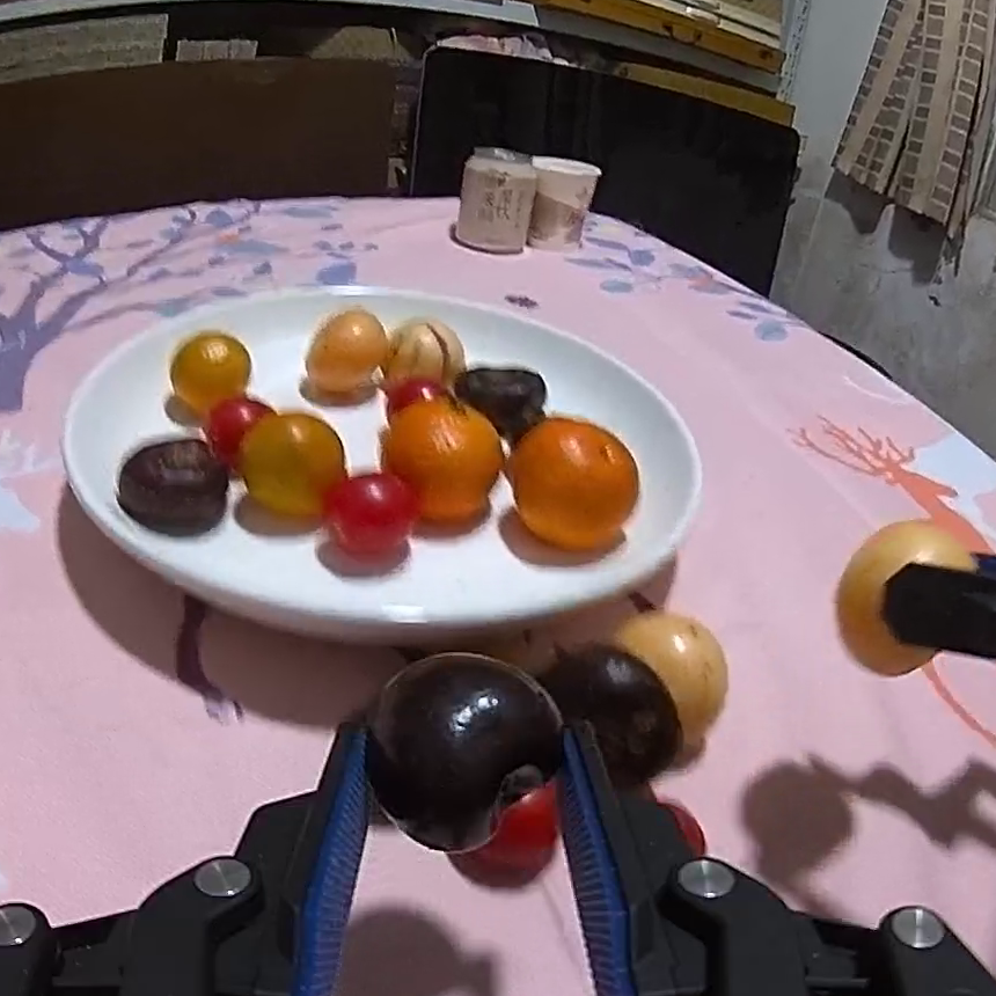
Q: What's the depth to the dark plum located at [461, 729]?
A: 10.6cm.
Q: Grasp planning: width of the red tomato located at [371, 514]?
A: 3.1cm.
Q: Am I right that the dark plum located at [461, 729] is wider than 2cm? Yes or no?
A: Yes.
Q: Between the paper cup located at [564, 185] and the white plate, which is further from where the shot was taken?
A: The paper cup.
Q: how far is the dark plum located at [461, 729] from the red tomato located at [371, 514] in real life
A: 13.2cm.
